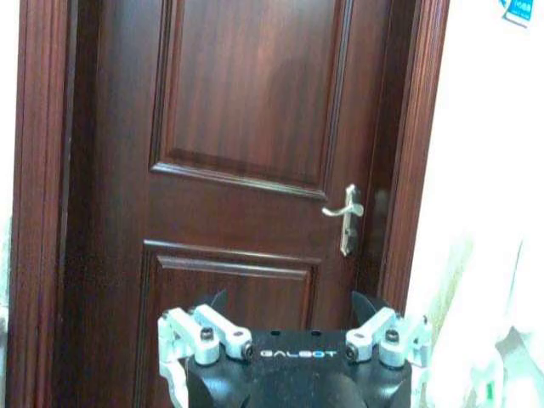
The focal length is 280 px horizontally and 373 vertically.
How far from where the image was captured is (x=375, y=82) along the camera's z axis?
74.3cm

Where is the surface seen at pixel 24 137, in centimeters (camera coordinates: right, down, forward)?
(-42.2, -8.9, 46.1)

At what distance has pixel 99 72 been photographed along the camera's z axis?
0.57 meters

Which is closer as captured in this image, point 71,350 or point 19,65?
point 19,65

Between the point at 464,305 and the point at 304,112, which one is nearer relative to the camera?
the point at 304,112

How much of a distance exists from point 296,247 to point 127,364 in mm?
463

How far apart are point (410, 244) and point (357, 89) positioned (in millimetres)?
330

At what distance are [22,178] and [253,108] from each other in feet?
1.48

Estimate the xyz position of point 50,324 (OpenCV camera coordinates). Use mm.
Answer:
(-420, 163, 512)

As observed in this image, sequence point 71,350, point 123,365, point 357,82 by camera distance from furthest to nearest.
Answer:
1. point 357,82
2. point 123,365
3. point 71,350

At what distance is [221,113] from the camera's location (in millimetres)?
650

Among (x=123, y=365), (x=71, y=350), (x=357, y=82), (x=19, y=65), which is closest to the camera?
(x=19, y=65)

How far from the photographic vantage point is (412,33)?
0.67 m

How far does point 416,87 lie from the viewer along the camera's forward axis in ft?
2.15

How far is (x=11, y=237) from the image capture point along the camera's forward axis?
471mm

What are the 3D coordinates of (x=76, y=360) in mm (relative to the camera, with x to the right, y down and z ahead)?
(-435, 252, 601)

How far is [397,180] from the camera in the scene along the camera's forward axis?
67.1 centimetres

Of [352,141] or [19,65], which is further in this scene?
[352,141]

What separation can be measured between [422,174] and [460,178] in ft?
0.46

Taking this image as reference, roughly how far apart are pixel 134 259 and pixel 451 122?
81.7 centimetres

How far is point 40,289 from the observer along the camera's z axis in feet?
1.62

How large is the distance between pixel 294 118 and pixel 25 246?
57.6cm

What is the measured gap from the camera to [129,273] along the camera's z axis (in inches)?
24.78
